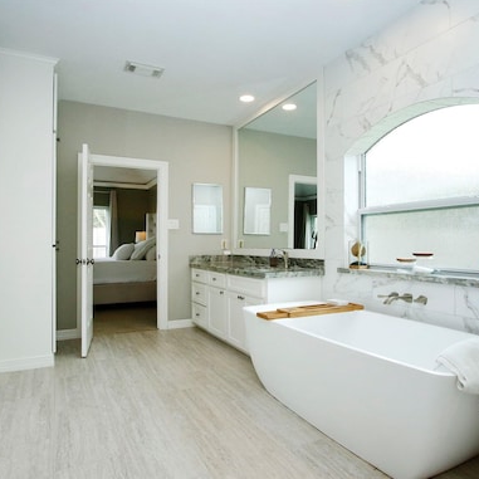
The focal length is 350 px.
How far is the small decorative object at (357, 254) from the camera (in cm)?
285.0
